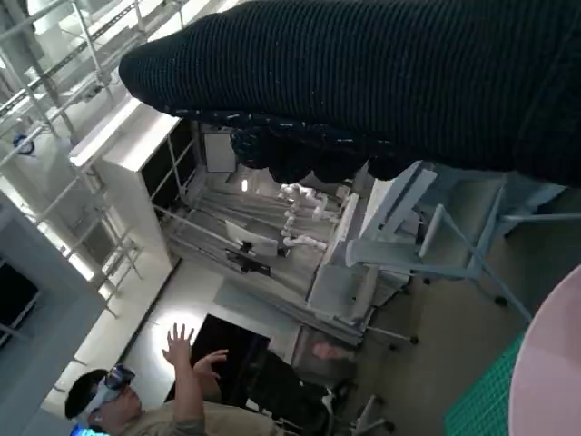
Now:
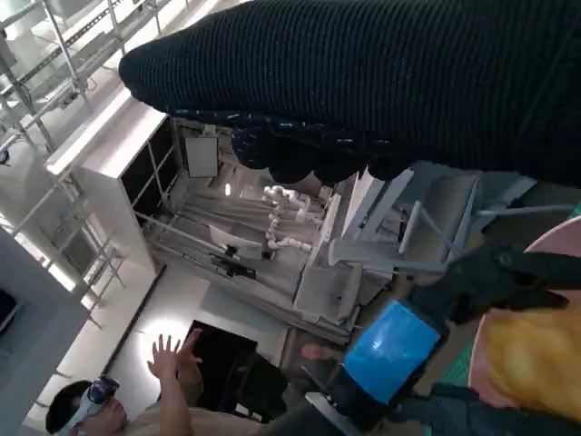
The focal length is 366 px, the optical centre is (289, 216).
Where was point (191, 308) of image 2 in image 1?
[205, 302]
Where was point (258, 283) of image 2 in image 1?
[272, 280]
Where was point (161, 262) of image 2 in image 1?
[177, 255]
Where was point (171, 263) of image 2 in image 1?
[186, 257]
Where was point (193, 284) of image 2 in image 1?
[208, 278]
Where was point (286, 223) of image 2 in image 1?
[302, 221]
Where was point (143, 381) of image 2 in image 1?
[156, 375]
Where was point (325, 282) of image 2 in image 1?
[340, 281]
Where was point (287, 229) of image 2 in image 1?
[303, 227]
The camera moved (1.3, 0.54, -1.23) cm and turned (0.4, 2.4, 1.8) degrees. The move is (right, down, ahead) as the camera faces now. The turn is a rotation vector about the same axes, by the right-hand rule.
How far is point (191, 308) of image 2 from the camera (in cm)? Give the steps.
Match in image 1: (205, 302)
Lens distortion: small
Without the rotation = (205, 302) rotated by (-0.4, -2.4, -1.8) degrees = (191, 308)
Disparity in x = 191 − 191 = 0 px, too small to triangulate
Depth ≈ 439.4 cm
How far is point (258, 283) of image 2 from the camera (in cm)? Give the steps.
Match in image 1: (272, 280)
Lens distortion: small
Without the rotation = (272, 280) rotated by (-0.4, -2.4, -1.8) degrees = (259, 284)
Disparity in x = 259 − 258 = 1 px, too small to triangulate
Depth ≈ 440.4 cm
